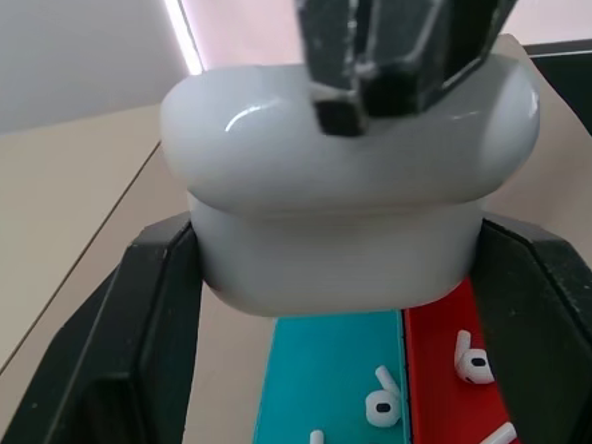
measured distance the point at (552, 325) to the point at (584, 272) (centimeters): 0.9
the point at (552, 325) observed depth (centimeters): 6.9
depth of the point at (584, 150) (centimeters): 37.2
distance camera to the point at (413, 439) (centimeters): 19.1
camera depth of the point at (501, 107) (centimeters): 6.8
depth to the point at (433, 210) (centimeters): 8.3
